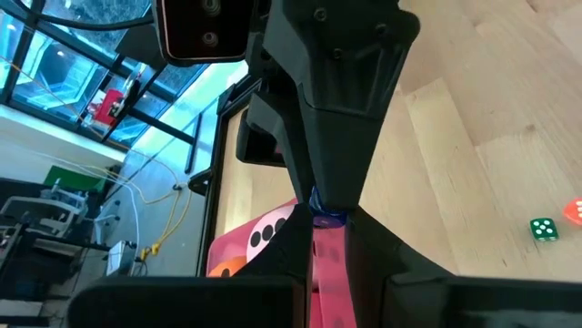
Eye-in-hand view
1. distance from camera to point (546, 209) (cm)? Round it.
22 centimetres
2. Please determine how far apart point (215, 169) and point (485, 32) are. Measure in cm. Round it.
49 centimetres
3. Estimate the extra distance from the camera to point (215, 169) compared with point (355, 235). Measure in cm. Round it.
52 centimetres
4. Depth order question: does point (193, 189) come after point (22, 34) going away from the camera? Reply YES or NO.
NO
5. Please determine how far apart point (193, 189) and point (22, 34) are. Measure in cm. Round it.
348 centimetres
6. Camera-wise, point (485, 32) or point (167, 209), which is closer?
point (485, 32)
